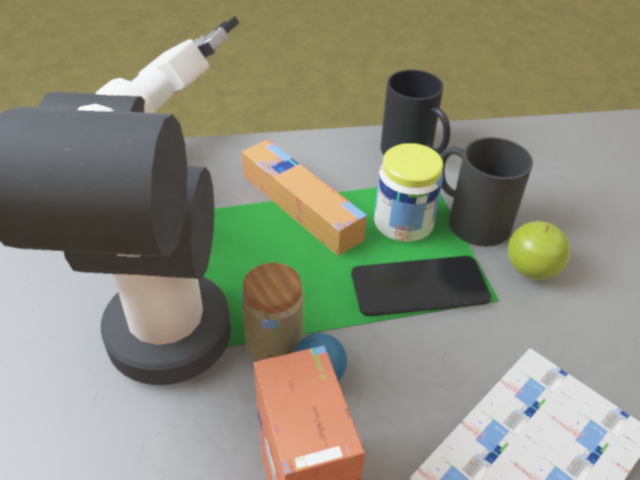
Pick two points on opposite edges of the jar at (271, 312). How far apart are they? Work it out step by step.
Actual span ≈ 5.9 cm
Opposite edges: (243, 312), (303, 312)
Span in the image = 303 - 243 = 60 px
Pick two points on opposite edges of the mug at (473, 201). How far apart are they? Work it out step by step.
Actual span ≈ 13.4 cm
Opposite edges: (461, 239), (494, 137)
Span in the image = √((494 - 461)² + (239 - 137)²) = 107 px
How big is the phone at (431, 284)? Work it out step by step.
Actual span ≈ 15.5 cm
Opposite edges: (355, 292), (483, 279)
Span in the image = √((483 - 355)² + (292 - 279)²) = 129 px
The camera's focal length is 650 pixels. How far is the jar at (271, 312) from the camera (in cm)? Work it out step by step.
Depth = focal length × actual span / span in the image = 650 × 5.9 / 60 = 63.9 cm
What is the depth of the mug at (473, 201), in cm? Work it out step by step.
Depth = focal length × actual span / span in the image = 650 × 13.4 / 107 = 81.4 cm
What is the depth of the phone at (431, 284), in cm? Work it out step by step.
Depth = focal length × actual span / span in the image = 650 × 15.5 / 129 = 78.1 cm
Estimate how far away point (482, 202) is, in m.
0.78
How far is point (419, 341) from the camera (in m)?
0.72
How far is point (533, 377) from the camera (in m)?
0.68
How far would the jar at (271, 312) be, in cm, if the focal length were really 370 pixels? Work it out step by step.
Depth = focal length × actual span / span in the image = 370 × 5.9 / 60 = 36.4 cm
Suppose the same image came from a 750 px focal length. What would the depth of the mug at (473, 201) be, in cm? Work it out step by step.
Depth = focal length × actual span / span in the image = 750 × 13.4 / 107 = 93.9 cm
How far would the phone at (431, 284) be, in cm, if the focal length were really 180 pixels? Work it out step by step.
Depth = focal length × actual span / span in the image = 180 × 15.5 / 129 = 21.6 cm
